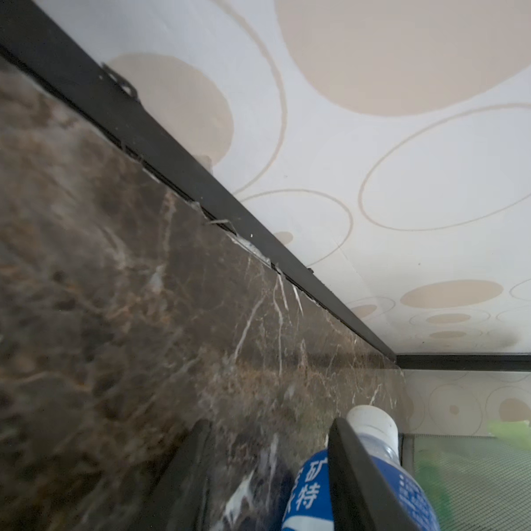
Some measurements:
the bottle left-right relation to gripper:
right
camera depth of the bottle (inches):
6.5
